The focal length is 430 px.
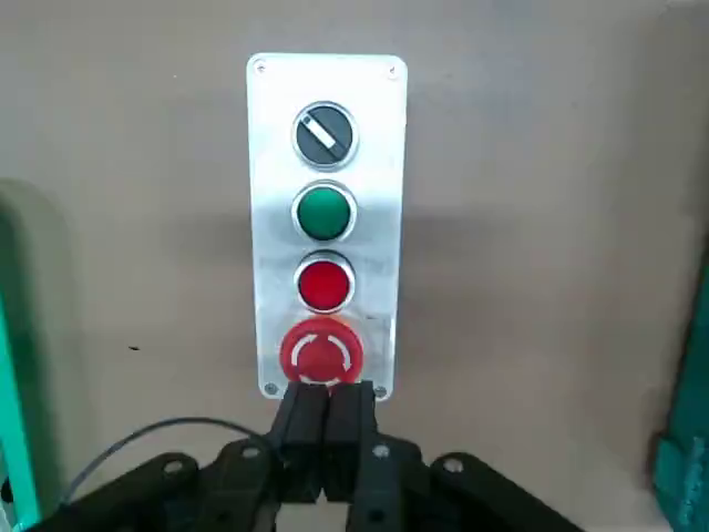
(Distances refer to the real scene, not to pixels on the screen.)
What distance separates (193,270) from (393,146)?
16.1cm

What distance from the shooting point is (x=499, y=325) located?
0.286 m

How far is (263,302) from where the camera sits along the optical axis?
0.210 meters

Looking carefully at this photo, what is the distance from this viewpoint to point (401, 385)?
29.8 cm

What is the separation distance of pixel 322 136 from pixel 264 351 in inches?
4.31

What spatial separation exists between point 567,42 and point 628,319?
17.9 cm

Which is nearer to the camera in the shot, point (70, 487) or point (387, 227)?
point (387, 227)

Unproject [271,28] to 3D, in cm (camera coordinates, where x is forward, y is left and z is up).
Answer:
(24.2, 4.9, 13.8)

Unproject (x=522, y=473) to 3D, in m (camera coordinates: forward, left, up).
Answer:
(0.316, -0.122, -0.151)

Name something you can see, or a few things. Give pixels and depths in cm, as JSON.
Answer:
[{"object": "white button box", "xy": [326, 100], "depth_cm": 18.6}, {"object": "larger red emergency stop button", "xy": [320, 351], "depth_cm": 19.5}]

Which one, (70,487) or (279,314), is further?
(70,487)

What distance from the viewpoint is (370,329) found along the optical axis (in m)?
0.213

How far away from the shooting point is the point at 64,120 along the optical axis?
0.256 meters

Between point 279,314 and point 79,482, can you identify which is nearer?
point 279,314

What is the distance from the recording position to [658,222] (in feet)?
0.878

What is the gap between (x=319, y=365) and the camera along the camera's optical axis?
0.196 m

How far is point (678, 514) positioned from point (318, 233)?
0.307m

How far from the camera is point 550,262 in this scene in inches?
10.82
